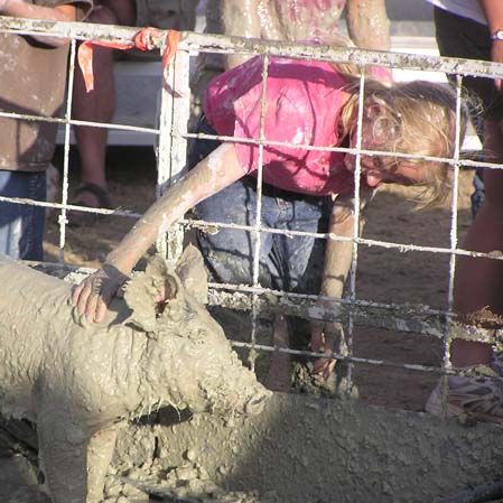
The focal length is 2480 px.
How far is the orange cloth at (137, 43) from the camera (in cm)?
804.7
